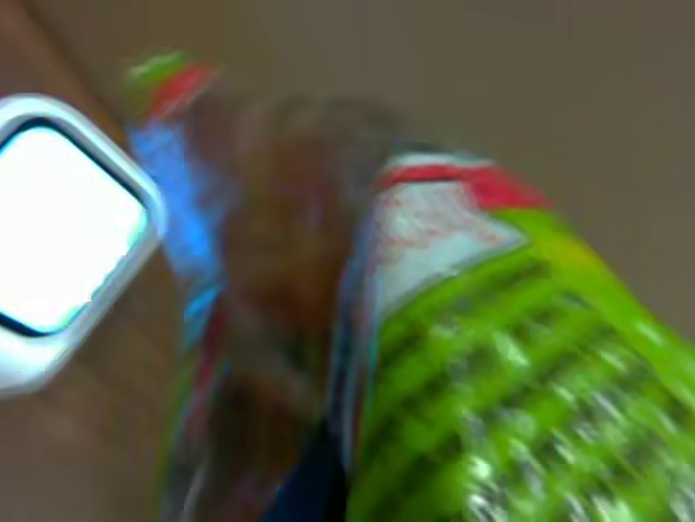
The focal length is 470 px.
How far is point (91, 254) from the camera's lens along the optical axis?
220 mm

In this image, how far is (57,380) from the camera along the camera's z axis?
0.280 meters

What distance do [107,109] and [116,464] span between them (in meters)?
0.235

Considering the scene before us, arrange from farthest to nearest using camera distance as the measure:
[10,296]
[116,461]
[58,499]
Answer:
[116,461] → [58,499] → [10,296]

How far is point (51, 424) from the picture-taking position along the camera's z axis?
0.275 metres

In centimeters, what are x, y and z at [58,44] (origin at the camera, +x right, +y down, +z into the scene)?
(-18.0, -13.5, 29.6)

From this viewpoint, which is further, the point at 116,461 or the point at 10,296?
the point at 116,461

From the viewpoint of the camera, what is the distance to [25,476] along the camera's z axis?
0.854 ft

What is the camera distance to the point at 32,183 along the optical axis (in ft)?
0.648

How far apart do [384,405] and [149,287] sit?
0.313 m

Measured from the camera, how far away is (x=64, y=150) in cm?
20.6

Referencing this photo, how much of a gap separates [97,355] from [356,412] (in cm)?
28.4

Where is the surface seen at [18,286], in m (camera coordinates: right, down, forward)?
(-0.138, 0.011, 0.200)

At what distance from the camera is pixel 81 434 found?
11.40 inches

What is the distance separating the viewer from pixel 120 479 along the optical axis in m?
0.308

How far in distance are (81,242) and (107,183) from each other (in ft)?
0.098

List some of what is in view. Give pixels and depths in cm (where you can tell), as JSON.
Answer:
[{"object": "white rounded-square scanner", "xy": [23, 239], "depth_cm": 19.9}, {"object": "green plastic packet", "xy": [529, 364]}]

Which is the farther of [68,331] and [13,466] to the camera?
[13,466]
